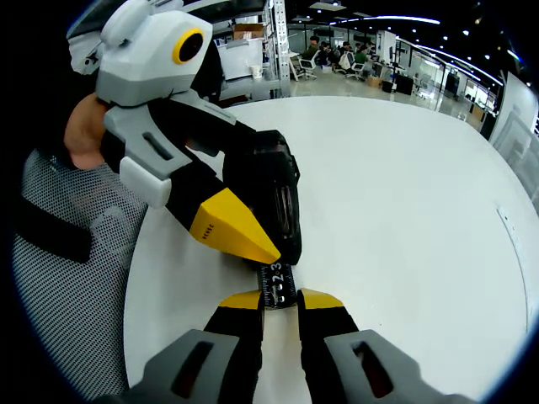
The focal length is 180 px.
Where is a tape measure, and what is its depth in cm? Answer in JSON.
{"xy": [275, 278], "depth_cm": 11.5}
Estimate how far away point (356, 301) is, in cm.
11.4
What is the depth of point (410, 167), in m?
0.204
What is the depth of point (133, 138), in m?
0.067
